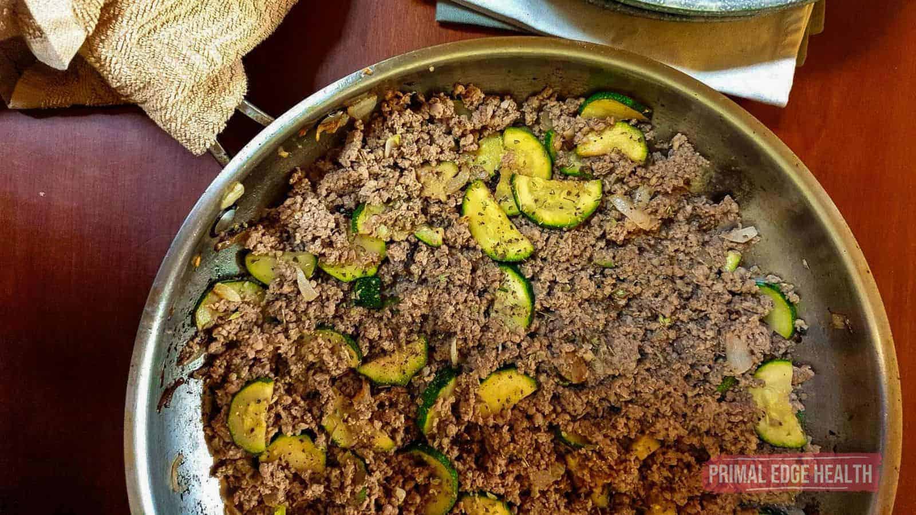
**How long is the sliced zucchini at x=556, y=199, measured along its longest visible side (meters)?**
Around 0.035 meters long.

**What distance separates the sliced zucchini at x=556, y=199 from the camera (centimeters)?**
27.6 centimeters.

